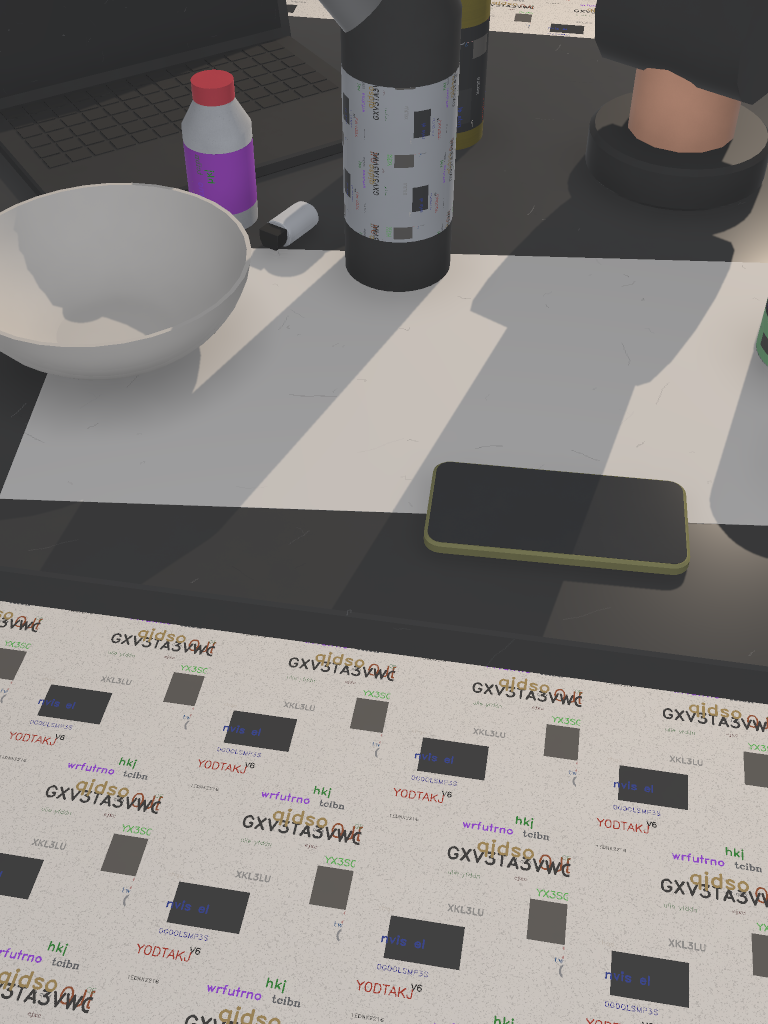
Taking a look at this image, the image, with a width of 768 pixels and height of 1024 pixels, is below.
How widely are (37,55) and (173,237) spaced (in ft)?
0.972

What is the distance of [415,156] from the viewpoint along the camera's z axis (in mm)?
805

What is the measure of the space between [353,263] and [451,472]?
223 millimetres

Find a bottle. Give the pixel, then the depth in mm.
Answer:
(220,146), 882 mm

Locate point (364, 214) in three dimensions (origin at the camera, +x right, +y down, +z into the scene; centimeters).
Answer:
(-1.3, -20.1, 84.2)

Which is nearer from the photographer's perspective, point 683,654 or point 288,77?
point 683,654

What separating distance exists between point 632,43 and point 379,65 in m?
0.245

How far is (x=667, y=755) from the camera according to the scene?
4.995 ft

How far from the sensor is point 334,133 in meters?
1.019

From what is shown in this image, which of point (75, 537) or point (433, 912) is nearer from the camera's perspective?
point (75, 537)

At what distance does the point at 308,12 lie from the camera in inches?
122.83

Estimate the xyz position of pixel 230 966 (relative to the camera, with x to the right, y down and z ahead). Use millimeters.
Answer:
(-163, 484, 1327)

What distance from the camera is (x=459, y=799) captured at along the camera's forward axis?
147.7 centimetres

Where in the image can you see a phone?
(558, 518)

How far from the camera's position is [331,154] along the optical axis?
3.325 ft

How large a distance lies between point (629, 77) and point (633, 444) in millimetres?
508

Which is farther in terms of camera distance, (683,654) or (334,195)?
(334,195)

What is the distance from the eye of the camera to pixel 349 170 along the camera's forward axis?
832 mm

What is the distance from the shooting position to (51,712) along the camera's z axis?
5.137 feet
